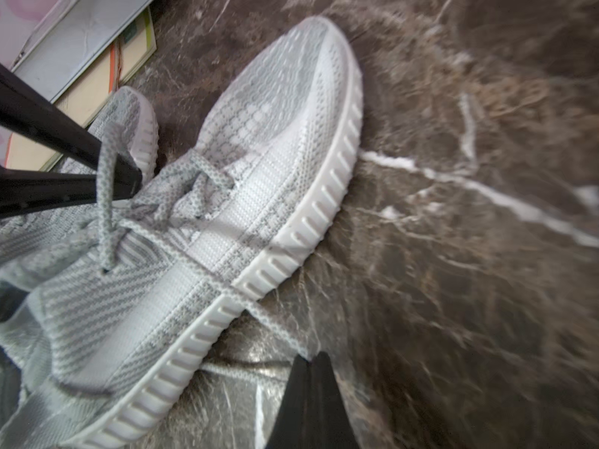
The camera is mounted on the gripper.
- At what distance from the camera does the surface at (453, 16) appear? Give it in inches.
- Approximately 5.3 in.
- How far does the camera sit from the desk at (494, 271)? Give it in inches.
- Approximately 3.9 in.
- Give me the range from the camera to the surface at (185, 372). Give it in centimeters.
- Approximately 11.5 cm.
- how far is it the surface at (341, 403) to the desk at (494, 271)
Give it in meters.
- Approximately 0.078 m.
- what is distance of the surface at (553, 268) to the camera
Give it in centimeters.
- Approximately 9.0 cm.
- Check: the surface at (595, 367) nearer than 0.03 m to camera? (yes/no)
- No.
